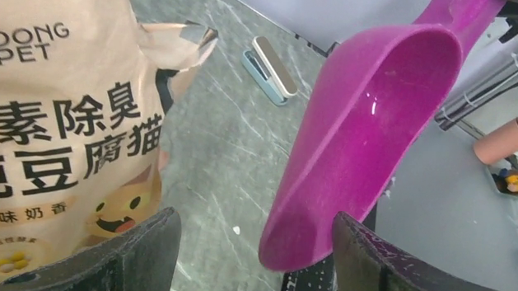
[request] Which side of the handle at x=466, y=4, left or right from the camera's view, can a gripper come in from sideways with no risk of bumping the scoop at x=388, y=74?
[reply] right
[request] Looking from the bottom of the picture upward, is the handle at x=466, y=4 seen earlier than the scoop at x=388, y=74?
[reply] no
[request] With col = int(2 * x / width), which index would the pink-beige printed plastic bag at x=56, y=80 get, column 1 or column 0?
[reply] column 0
